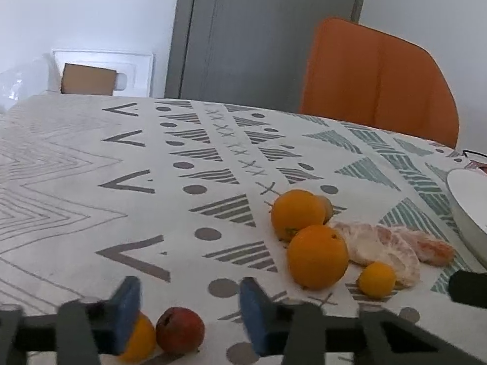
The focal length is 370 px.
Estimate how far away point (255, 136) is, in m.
0.41
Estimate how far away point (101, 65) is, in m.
1.53
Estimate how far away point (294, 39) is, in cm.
157.6
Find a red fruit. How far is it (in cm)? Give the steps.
Position in the image: (180, 329)
Endpoints: (155, 331), (205, 331)
Size in pixels = 205 - 155 = 50 px
Physical size: about 2.4 cm
Depth = focal length * physical size / size in pixels = 370 * 2.4 / 50 = 17.8 cm
